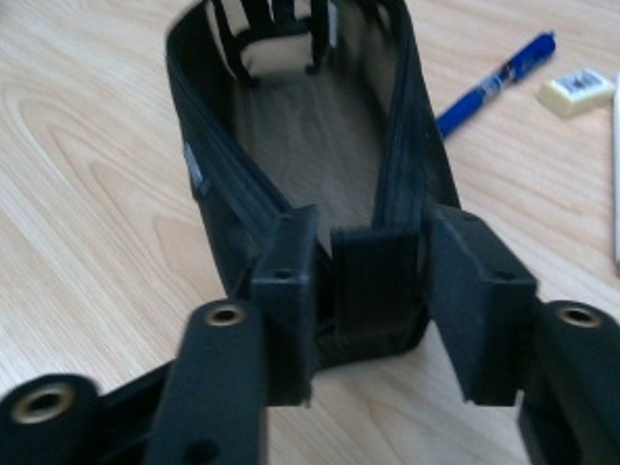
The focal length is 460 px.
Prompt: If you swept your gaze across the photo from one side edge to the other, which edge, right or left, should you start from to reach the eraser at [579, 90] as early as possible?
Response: right

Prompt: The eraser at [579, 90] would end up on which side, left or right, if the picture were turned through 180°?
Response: left

